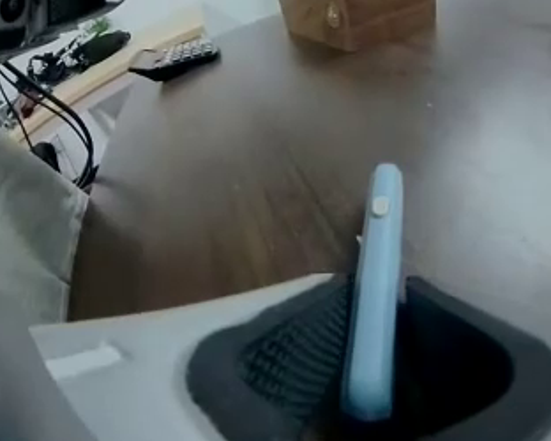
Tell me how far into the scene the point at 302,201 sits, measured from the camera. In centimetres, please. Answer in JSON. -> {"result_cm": 15.9}
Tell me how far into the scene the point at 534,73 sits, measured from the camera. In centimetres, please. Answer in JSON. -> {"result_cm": 13.4}
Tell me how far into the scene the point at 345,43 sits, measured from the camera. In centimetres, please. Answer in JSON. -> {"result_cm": 24.4}
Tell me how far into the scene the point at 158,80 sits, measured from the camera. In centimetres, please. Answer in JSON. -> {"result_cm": 39.2}
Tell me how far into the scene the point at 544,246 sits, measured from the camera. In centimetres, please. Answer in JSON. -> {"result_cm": 8.5}
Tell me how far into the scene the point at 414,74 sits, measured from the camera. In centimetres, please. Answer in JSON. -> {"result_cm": 19.0}
